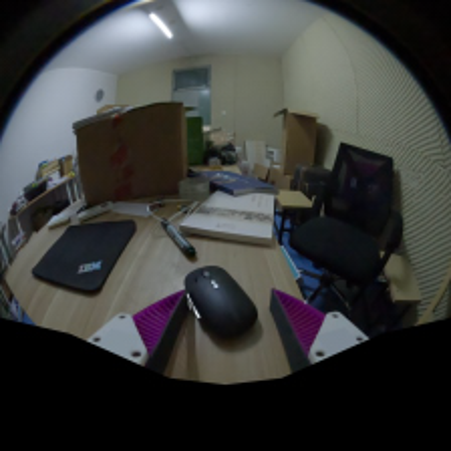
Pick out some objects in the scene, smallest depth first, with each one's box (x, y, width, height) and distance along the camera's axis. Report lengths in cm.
1. black computer mouse: [185, 266, 73, 72]; 15.5 cm
2. white book: [179, 191, 95, 55]; 35.9 cm
3. brown cardboard box: [74, 103, 113, 102]; 47.3 cm
4. blue book: [199, 171, 79, 24]; 54.7 cm
5. black office chair: [290, 143, 113, 169]; 83.7 cm
6. green box: [187, 117, 18, 48]; 101.9 cm
7. wooden stool: [274, 189, 38, 57]; 130.2 cm
8. black office chair: [290, 165, 42, 61]; 150.0 cm
9. brown cardboard box: [274, 109, 44, 66]; 168.5 cm

